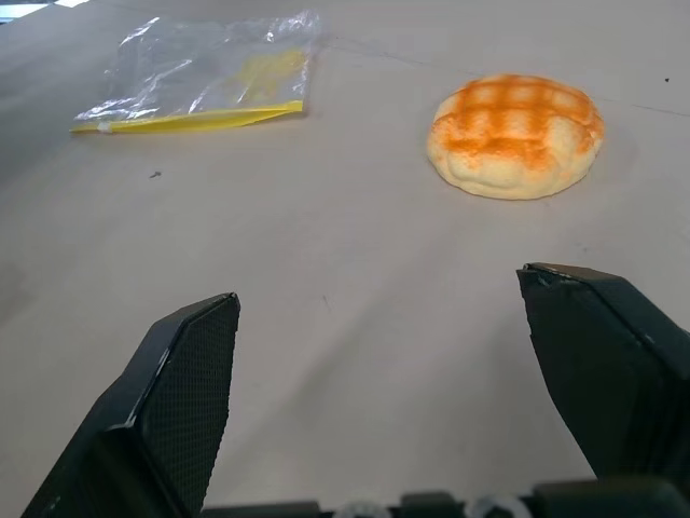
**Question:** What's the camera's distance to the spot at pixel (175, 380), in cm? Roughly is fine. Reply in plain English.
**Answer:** Its depth is about 7 cm.

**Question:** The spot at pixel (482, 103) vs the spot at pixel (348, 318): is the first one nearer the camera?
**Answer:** no

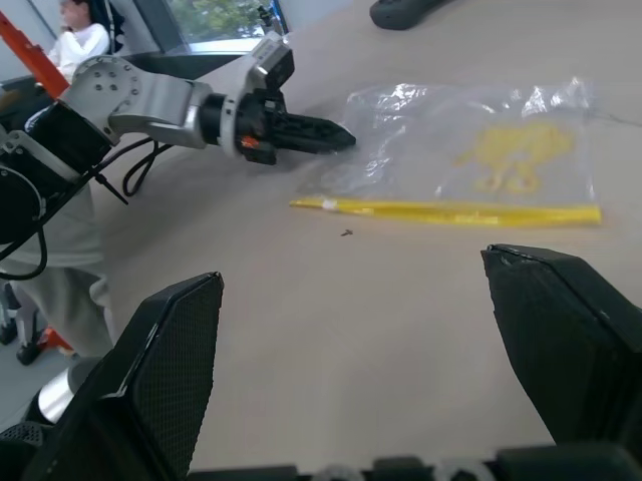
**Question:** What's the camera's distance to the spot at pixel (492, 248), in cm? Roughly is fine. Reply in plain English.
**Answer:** Its depth is about 10 cm.

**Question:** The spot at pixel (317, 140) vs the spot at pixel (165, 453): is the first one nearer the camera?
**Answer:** no

